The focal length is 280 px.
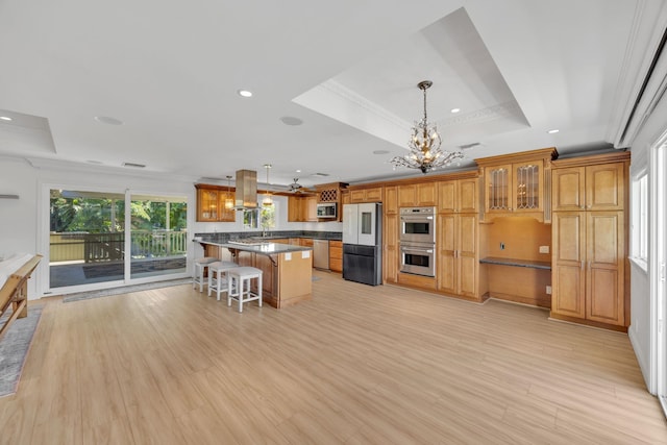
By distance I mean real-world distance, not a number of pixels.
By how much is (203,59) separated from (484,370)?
11.4 ft

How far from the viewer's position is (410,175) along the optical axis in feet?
20.9

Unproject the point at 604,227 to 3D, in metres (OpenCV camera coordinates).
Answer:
(3.54, 0.07, 3.62)

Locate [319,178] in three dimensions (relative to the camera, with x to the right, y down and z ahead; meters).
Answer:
(-0.35, -1.09, 6.92)

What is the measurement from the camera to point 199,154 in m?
4.39

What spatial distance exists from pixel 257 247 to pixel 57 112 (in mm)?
3015

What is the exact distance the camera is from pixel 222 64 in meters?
1.88

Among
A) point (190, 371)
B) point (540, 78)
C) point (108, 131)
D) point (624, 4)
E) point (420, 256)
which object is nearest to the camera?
point (624, 4)

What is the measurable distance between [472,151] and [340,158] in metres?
2.05

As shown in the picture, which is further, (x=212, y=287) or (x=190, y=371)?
(x=212, y=287)

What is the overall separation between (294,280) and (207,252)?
3.14 m

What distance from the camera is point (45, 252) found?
5.07 m

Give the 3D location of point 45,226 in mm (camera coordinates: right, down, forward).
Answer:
(-5267, 76, 5074)

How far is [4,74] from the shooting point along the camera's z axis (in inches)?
79.0

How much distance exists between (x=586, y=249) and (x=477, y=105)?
2537mm

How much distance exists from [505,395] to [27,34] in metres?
4.07

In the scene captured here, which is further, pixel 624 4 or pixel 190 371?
pixel 190 371

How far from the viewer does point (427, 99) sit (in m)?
2.99

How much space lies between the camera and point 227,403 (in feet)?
7.00

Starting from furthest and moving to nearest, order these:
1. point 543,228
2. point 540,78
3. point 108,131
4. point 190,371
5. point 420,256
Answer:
point 420,256
point 543,228
point 108,131
point 190,371
point 540,78

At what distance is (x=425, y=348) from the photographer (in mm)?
3090

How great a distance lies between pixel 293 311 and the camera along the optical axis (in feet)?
14.3

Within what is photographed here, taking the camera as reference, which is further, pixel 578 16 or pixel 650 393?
pixel 650 393
